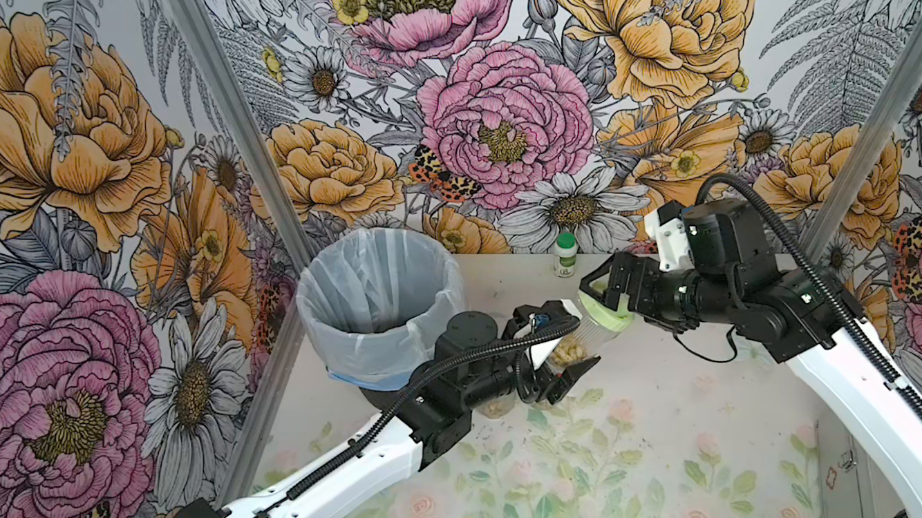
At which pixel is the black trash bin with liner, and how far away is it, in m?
(365, 291), 0.933 m
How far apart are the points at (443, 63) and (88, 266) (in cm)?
60.8
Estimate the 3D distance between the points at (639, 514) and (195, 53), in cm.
105.4
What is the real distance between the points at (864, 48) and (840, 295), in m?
0.690
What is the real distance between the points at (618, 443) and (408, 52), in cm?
77.9
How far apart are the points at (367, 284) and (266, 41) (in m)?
0.442
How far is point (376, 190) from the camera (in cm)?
113.1
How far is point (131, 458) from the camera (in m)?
0.732
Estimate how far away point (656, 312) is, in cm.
59.8
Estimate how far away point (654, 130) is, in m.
1.023
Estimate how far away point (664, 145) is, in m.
1.054
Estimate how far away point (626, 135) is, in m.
1.031
